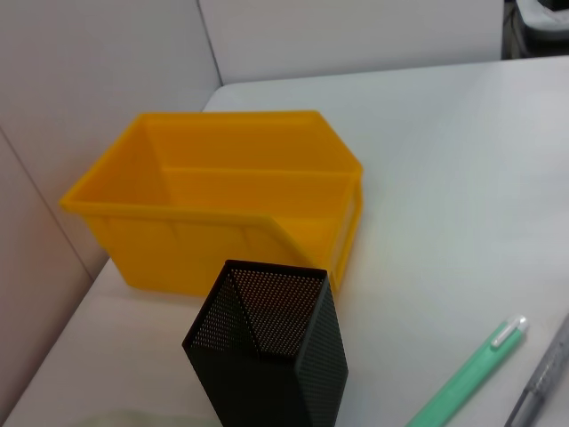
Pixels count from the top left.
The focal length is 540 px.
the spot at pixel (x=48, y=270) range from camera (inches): 19.6
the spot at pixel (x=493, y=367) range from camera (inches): 15.0
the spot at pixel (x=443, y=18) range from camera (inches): 28.0
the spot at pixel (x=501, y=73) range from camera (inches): 26.9
